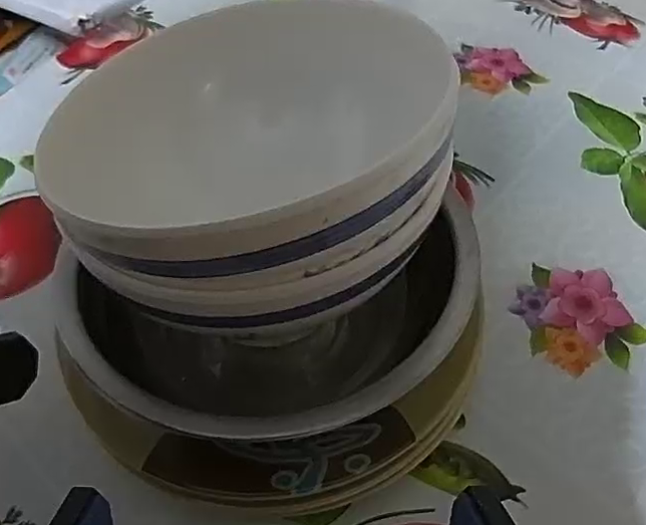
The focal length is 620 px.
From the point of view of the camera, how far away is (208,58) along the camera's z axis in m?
0.181

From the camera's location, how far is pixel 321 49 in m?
0.174

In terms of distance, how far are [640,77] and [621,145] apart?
0.084 metres

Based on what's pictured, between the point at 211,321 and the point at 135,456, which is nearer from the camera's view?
the point at 211,321

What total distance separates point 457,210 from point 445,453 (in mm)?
82

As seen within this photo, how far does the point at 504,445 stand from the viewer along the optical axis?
20.2cm

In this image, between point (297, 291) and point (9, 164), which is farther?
point (9, 164)

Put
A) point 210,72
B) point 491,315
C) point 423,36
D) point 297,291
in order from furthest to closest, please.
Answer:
1. point 491,315
2. point 210,72
3. point 423,36
4. point 297,291

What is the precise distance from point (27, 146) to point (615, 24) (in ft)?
1.342

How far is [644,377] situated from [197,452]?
171 millimetres

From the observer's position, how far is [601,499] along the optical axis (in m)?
0.188

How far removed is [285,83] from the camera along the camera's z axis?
175 mm

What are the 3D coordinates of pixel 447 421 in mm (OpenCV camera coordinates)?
(39, 49, 185)

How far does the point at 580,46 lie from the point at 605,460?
287mm

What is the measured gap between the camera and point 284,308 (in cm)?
13.8

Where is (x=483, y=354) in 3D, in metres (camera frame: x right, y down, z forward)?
(0.061, 0.034, 0.226)

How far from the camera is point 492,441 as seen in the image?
204 mm

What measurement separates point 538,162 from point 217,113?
18.4 centimetres

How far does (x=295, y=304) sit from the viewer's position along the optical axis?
13.8 cm

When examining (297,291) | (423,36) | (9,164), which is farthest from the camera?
(9,164)

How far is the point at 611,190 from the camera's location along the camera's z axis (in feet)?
0.932

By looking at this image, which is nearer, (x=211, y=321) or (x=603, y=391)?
(x=211, y=321)

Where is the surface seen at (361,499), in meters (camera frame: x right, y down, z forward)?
(0.014, 0.077, 0.192)
